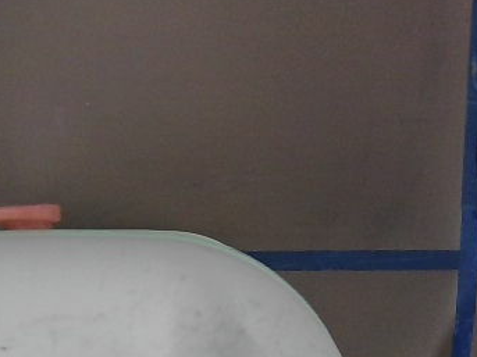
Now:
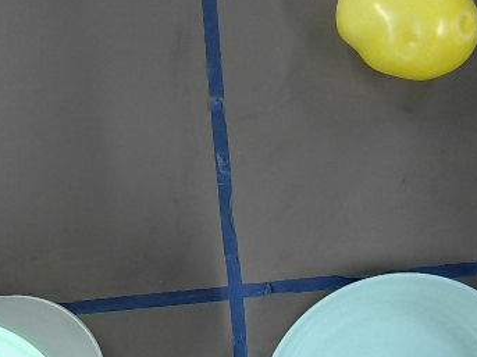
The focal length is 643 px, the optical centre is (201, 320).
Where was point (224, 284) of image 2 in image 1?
[455, 246]
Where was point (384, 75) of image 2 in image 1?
out of view
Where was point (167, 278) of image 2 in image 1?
[377, 230]
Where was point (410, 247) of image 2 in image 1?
out of view
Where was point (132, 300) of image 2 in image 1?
[323, 257]
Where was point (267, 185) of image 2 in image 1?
out of view
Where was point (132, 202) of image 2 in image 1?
[343, 116]
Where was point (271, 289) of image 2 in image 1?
out of view
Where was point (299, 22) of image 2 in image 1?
out of view
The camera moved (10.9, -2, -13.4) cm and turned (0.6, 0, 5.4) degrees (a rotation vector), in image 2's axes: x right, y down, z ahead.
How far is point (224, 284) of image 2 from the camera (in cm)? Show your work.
Same point in image 1: (455, 246)
Lens distortion: small
With the camera's turn undone = (455, 246) rotated by (-0.6, 0, -5.4) degrees = (447, 229)
Shift in x = 447 − 224 = 223 px
Pixels from centre = 447 − 201 = 246 px
Depth = (focal length × move right − pixels from centre × move ahead) ÷ shift = (643 × 10.9 − 246 × (-13.4)) ÷ 223 = (7008.7 − (-3296.4)) ÷ 223 = 10305.1 ÷ 223 = 46.2 cm
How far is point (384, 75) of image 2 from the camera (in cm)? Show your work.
Same point in image 1: out of view, so can't triangulate
Depth by eye ≈ 44.0 cm
